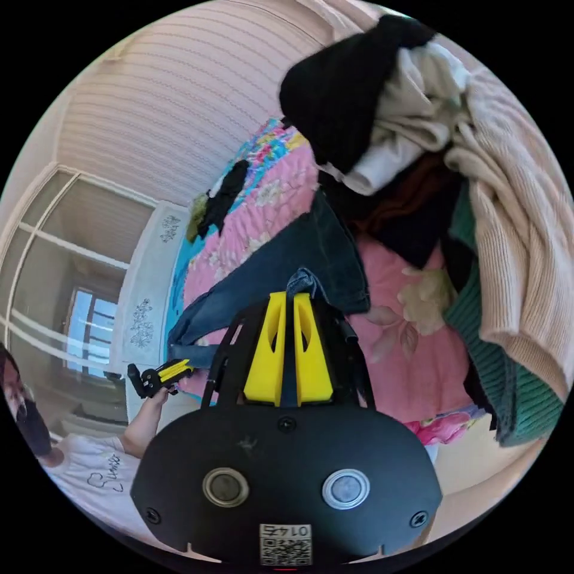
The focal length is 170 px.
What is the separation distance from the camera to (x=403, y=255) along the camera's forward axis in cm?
21.0

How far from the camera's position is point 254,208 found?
576mm

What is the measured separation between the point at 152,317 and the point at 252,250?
51.35 inches

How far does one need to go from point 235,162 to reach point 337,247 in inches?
58.79

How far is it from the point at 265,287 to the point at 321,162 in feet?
0.970

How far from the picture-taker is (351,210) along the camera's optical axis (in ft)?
0.724

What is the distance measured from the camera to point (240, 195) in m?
0.766

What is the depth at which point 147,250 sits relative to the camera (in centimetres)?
130.0

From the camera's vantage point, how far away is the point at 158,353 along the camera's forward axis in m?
1.124

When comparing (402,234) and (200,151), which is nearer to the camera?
(402,234)

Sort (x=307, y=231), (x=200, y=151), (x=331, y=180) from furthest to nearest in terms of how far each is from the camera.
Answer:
(x=200, y=151) > (x=307, y=231) > (x=331, y=180)

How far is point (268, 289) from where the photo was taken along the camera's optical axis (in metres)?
0.402

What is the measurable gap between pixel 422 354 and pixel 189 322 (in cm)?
88.2

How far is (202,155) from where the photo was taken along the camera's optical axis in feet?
4.091

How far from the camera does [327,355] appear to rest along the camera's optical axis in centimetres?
7.3

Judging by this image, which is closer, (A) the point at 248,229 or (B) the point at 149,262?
(A) the point at 248,229

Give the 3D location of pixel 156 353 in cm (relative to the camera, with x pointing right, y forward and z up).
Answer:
(-111.6, 111.2, -51.4)

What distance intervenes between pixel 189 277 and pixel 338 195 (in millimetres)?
1070

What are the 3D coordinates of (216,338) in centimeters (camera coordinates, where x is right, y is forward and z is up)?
(-26.2, 56.1, -16.3)

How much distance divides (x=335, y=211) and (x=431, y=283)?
0.653ft

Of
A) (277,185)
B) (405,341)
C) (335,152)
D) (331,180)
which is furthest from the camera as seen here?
(277,185)

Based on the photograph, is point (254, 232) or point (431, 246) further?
point (254, 232)

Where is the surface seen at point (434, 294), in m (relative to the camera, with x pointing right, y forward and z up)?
(0.194, 0.175, -0.002)
